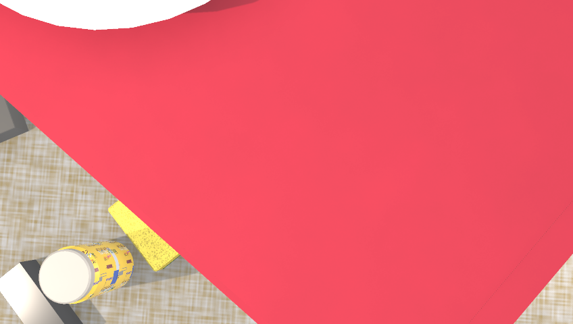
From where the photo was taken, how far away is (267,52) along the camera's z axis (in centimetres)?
35.2

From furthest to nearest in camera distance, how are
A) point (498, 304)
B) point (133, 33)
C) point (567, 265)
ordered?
point (567, 265) → point (133, 33) → point (498, 304)

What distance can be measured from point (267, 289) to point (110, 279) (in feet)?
1.494

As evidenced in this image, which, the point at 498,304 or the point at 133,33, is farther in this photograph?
the point at 133,33

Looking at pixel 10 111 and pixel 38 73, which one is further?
pixel 10 111

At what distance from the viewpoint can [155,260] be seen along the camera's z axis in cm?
79.4

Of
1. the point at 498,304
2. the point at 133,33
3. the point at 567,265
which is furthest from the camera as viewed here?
the point at 567,265

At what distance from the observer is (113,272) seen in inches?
29.51

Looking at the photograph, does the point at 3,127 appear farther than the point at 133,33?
Yes

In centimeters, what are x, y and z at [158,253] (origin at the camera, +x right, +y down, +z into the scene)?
(-16.3, 11.7, 79.4)

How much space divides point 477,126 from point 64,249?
512mm

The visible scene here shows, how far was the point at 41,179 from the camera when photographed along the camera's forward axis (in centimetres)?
85.1

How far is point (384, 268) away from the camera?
338 mm

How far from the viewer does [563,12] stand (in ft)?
1.117

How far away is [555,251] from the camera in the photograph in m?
0.331

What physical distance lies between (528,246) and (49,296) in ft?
1.768

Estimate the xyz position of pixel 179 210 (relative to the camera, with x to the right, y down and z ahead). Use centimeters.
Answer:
(-6.0, 2.7, 34.9)

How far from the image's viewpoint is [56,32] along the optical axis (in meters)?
0.362

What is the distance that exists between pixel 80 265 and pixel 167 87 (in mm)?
403

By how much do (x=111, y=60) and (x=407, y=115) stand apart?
17.1 centimetres

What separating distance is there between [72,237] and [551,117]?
2.219ft

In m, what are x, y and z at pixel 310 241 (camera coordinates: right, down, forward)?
(0.013, 0.044, 0.342)

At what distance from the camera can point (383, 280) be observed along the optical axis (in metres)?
0.337
